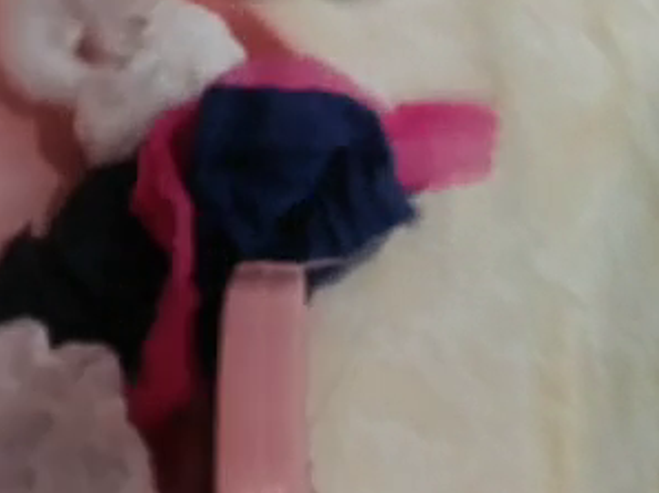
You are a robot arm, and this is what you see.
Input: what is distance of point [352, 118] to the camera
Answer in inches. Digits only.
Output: 8
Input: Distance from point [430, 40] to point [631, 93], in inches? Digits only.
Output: 3
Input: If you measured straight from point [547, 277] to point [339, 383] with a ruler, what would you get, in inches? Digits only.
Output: 3
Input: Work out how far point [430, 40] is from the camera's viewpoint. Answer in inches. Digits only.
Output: 11
